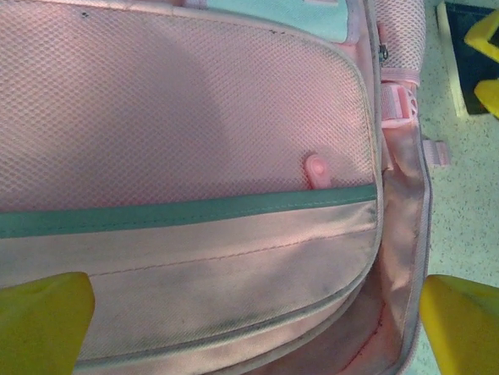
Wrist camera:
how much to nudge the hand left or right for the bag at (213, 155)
21 millimetres left
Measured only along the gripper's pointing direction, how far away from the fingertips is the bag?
79 millimetres
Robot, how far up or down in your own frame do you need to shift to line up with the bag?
7 millimetres up
